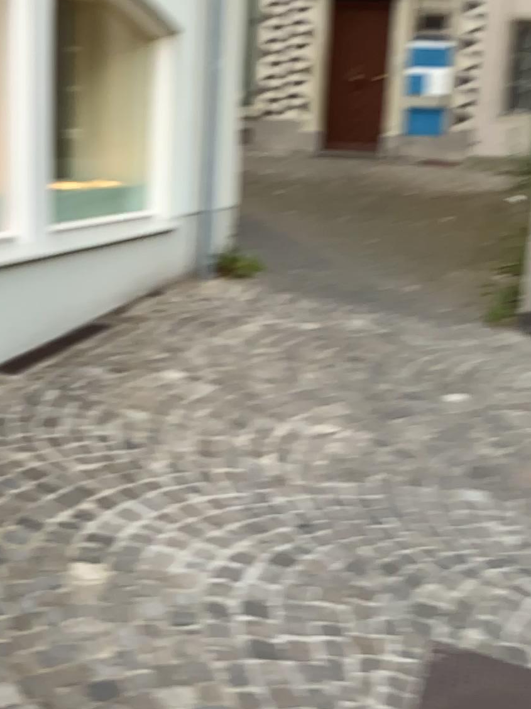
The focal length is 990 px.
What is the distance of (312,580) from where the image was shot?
9.69 ft

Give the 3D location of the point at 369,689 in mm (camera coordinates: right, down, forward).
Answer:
(259, 836, 2473)

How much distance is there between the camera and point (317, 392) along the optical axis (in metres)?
4.56

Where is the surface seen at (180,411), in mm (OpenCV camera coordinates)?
(-357, 238, 4161)

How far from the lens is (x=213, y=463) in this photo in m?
3.71

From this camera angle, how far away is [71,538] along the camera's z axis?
119 inches

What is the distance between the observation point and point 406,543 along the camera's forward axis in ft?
10.7

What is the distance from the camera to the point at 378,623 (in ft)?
9.11

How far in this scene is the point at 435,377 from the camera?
16.1 ft

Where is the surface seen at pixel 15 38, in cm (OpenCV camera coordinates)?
(-114, -144, 453)

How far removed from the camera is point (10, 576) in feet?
9.05

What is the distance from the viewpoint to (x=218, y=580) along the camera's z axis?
2881mm
